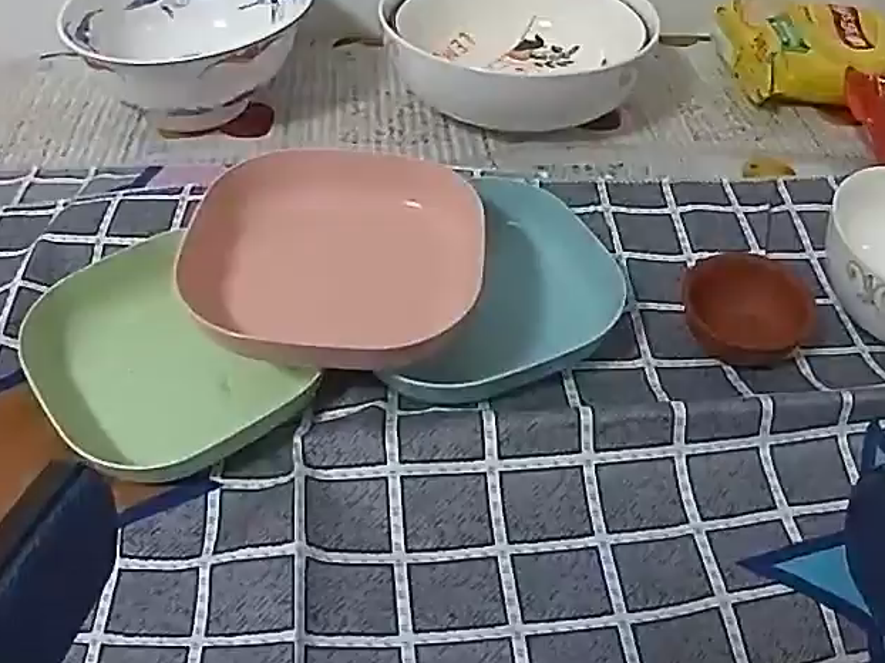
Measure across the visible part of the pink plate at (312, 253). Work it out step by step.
Physical size ≈ 14.6 cm
Edge pixels: (179, 249), (483, 268)
Apparent size = sqrt((483 - 179)^2 + (268 - 249)^2) = 305 px
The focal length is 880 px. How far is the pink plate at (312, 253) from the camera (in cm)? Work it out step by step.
Depth = focal length * physical size / apparent size = 880 * 14.6 / 305 = 42.1 cm
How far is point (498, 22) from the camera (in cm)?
67.0
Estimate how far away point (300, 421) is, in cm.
38.6
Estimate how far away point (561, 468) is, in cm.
37.3
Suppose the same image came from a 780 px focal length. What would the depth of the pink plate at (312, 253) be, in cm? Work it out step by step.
Depth = focal length * physical size / apparent size = 780 * 14.6 / 305 = 37.3 cm
